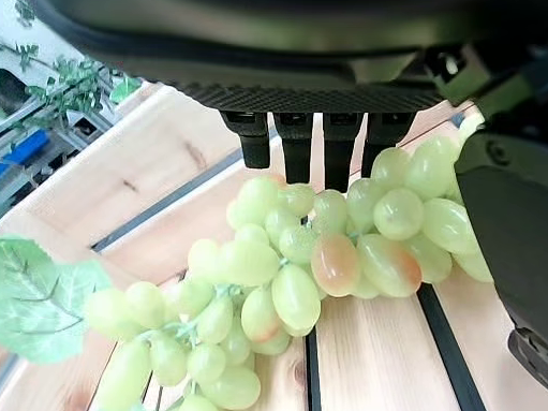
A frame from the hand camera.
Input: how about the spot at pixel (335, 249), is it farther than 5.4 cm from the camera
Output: yes
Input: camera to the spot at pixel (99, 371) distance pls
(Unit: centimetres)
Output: ~27.3 cm
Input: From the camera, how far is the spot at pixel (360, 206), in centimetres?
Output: ~14.0 cm
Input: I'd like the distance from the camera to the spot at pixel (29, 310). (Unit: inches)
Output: ~7.0 in
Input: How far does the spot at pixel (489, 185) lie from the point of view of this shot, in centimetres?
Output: ~5.7 cm
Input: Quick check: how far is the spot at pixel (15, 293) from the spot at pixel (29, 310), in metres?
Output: ~0.011 m
